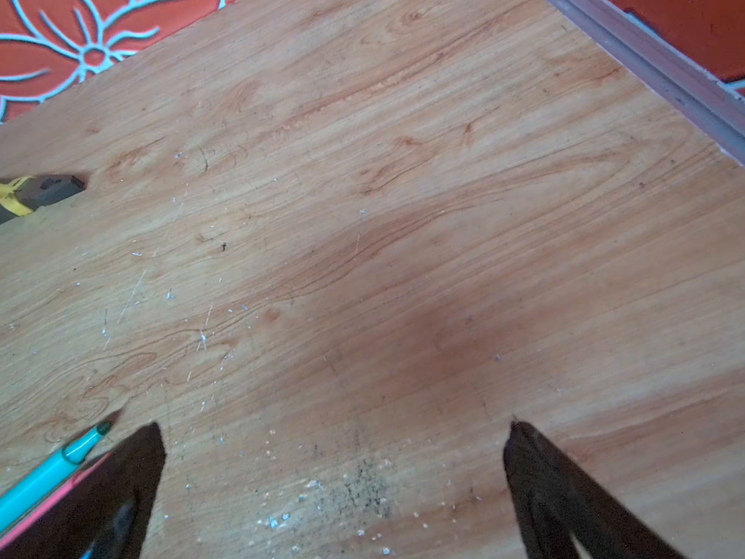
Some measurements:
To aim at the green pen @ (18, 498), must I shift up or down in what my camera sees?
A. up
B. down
B.
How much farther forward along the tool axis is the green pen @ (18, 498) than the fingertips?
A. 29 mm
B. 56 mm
B.
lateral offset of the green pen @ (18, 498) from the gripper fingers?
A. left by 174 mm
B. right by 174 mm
A.
